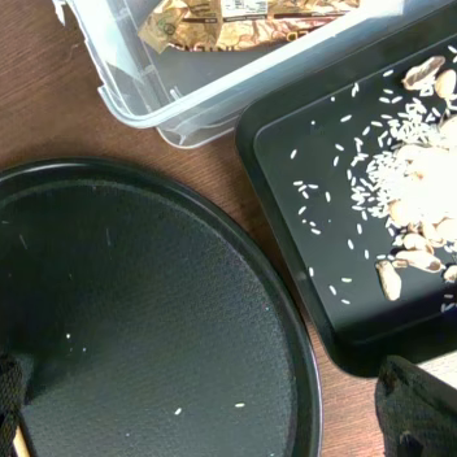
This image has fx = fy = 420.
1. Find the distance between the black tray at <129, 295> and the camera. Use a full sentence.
From the lens, the black tray at <129, 295> is about 32.3 centimeters away.
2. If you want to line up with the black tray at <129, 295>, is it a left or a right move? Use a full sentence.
To center on the black tray at <129, 295>, the arm must translate left.
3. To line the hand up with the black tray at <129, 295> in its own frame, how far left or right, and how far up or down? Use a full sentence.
Aligning the claw with the black tray at <129, 295> in the gripper's frame takes 5.3 centimeters to the left and 11.4 centimeters down.
